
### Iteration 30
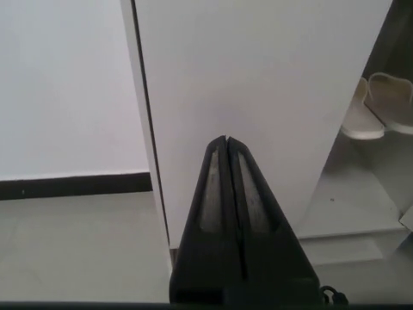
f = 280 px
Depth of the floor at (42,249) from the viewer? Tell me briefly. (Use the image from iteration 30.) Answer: Around 65.9 centimetres.
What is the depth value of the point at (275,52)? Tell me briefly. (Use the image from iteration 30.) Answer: I'd say 27.6 centimetres.

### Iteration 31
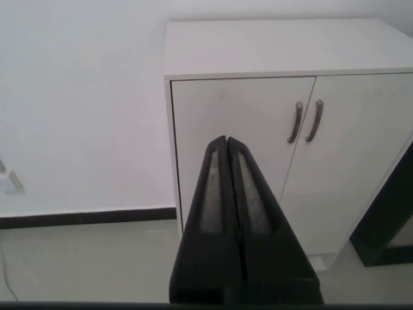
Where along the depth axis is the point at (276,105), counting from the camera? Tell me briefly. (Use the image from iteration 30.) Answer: The camera is 31.9 centimetres from the point at (276,105).
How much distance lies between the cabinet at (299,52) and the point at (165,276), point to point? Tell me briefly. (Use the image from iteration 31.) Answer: That's roughly 83.0 centimetres.
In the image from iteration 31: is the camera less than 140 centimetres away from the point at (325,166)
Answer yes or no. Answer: Yes
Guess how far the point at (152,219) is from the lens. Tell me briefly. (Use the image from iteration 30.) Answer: It's about 72.2 centimetres away.
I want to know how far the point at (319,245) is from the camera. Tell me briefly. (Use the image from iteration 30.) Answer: That's 66.1 centimetres.
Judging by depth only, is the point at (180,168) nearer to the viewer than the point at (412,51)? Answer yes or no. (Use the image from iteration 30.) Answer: Yes
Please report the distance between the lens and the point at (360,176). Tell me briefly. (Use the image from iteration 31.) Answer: It's 65.9 centimetres away.
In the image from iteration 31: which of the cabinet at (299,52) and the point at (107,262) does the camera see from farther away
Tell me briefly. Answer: The point at (107,262) is the farther one.
